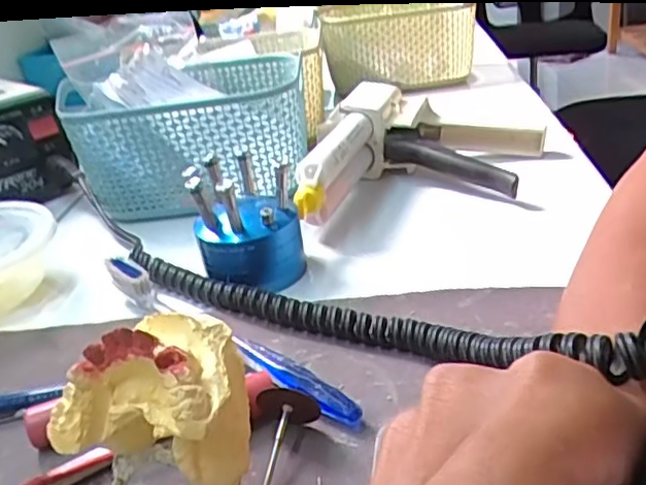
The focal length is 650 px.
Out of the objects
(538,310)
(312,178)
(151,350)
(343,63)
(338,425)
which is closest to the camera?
(151,350)

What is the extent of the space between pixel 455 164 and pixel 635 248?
7.58 inches

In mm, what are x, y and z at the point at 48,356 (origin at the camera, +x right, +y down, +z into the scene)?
(-138, 58, 339)

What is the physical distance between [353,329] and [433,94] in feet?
1.403

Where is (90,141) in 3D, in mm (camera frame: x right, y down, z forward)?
(-153, -66, 439)

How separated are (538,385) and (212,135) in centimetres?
34.7

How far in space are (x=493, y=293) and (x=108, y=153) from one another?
270mm

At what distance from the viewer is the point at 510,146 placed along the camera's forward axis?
47.2cm

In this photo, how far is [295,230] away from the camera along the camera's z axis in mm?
370

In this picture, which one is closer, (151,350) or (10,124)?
(151,350)

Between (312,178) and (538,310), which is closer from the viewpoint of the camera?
(538,310)

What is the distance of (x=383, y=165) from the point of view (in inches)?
18.61

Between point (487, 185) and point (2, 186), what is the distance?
362mm

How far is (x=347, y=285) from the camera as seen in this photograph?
36.6 centimetres

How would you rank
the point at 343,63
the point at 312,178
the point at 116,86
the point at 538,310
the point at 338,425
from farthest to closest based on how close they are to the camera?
the point at 343,63
the point at 116,86
the point at 312,178
the point at 538,310
the point at 338,425

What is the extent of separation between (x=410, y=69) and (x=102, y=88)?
0.335m

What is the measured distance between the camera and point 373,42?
73.1 cm

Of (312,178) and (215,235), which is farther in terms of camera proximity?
(312,178)

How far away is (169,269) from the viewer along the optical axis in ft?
1.260

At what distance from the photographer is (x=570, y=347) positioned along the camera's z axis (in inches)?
8.06

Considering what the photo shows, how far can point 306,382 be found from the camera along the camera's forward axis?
0.270m

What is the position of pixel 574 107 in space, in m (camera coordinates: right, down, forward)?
(0.621, -0.333, 1.571)

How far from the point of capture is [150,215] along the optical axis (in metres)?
0.468
